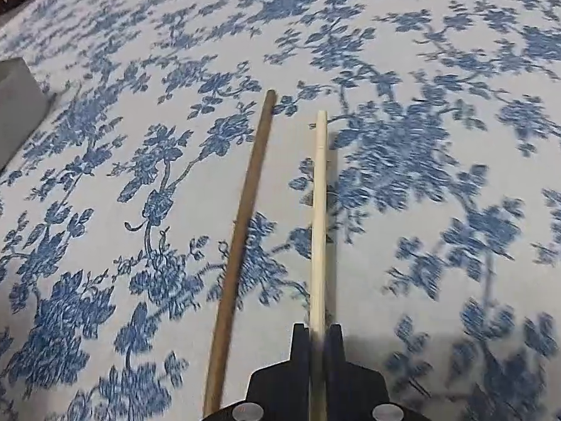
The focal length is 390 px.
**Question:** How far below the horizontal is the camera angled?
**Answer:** Roughly 52°.

